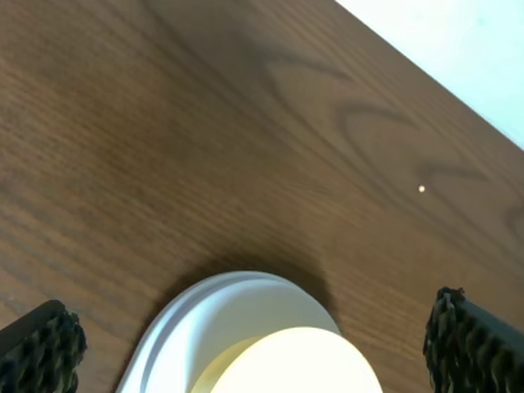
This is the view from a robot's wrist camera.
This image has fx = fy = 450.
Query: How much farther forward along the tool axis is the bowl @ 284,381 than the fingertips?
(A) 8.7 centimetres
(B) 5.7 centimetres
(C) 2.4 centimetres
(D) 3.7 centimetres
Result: A
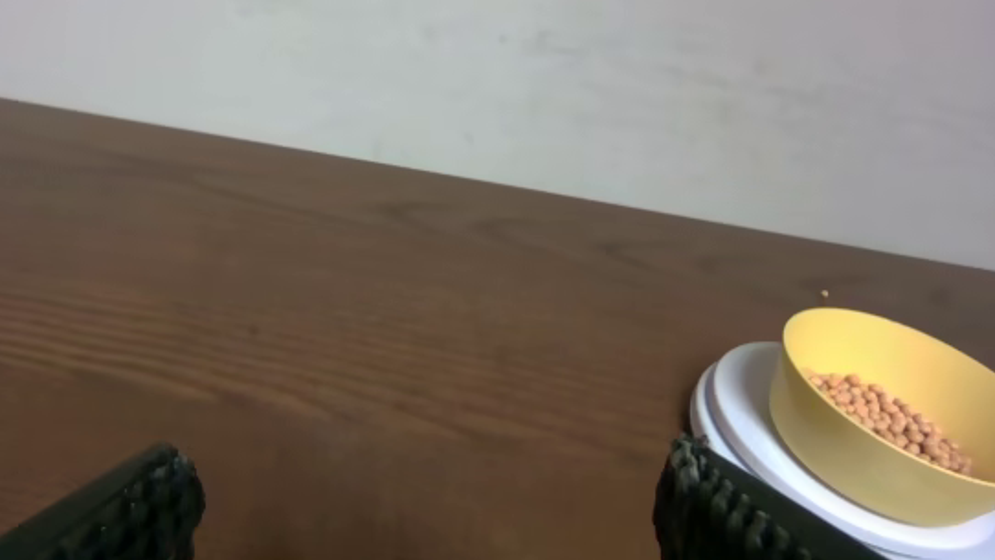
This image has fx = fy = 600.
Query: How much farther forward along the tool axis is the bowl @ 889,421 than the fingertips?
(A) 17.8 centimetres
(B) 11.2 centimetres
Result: A
